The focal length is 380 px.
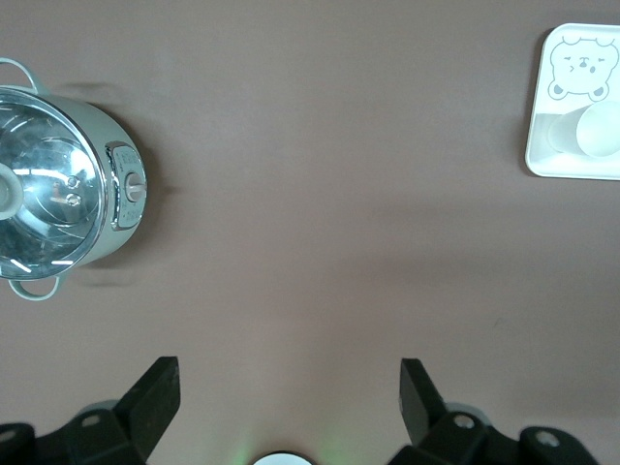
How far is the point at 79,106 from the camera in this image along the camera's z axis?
0.510 meters

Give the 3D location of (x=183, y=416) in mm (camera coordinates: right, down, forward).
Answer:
(-238, 330, 686)

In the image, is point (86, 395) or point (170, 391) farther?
point (86, 395)

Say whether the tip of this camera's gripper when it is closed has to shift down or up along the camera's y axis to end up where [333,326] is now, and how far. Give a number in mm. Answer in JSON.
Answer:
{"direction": "down", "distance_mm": 94}

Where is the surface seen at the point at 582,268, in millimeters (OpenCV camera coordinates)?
(456, 54, 629)

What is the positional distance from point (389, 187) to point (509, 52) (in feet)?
0.875

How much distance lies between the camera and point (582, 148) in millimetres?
511

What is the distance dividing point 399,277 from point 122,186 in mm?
442

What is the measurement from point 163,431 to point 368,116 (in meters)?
0.533

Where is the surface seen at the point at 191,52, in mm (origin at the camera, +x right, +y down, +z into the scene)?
(-183, -277, 562)

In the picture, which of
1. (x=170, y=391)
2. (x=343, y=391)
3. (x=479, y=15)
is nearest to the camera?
(x=170, y=391)

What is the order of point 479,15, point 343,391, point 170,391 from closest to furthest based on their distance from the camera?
point 170,391
point 479,15
point 343,391

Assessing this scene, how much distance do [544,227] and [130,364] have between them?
0.751m

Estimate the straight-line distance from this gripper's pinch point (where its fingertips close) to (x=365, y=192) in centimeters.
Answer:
46.9

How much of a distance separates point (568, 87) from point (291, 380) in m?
0.655

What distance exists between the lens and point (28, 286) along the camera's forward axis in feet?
2.059

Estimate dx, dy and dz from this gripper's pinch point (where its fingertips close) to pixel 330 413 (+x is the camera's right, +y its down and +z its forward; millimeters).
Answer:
(43, 261, 520)

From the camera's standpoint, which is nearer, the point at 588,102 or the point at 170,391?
the point at 170,391

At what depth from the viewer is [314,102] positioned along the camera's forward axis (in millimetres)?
576

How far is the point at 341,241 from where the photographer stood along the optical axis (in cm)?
62.0

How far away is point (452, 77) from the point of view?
569mm

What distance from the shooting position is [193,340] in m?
0.656

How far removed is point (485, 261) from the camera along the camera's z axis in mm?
626

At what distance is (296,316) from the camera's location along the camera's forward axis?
0.646 m

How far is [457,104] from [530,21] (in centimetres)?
15.4

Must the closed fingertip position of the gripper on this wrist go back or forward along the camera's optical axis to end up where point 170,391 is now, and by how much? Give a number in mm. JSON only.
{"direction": "back", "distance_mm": 20}

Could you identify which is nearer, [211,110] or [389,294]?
[211,110]
